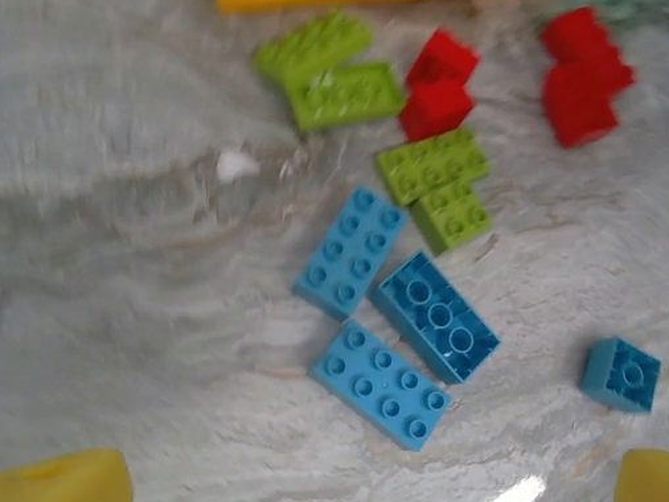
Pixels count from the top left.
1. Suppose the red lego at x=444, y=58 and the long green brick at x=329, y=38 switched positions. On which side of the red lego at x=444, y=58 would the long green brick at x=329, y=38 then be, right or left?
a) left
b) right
b
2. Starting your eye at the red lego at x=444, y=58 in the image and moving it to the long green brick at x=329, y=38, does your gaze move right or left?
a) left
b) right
a
